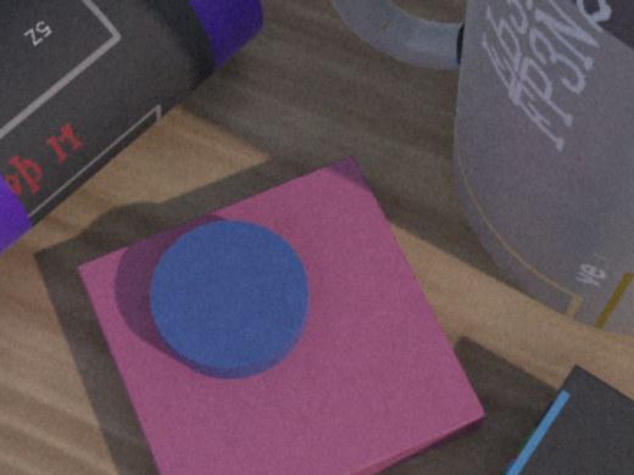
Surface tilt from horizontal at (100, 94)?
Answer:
54°
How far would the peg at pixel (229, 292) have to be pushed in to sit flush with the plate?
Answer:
0.8 centimetres
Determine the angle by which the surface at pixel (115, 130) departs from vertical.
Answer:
8°
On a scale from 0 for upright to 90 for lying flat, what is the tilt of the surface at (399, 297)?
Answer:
90°
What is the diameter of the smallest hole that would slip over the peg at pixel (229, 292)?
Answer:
3.3 centimetres
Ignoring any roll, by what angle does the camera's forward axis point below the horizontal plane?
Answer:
66°
